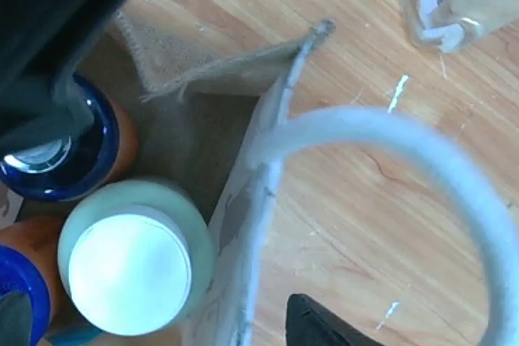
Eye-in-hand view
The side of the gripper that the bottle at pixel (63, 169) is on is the left.
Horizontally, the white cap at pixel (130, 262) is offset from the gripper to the left.
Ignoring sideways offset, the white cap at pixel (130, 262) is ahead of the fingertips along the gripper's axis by 4.5 cm.
